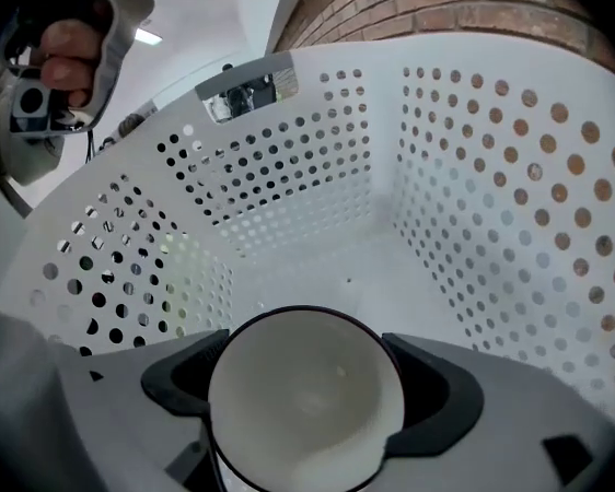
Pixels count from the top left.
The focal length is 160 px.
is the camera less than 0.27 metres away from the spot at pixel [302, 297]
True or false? True
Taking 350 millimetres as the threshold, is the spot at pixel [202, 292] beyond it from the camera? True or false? False
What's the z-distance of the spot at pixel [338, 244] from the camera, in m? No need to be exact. Approximately 0.22 metres
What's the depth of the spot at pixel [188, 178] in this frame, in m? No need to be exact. Approximately 0.13 metres
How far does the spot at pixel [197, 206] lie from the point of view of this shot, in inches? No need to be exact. Approximately 6 inches
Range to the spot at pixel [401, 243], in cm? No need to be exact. Approximately 19 centimetres
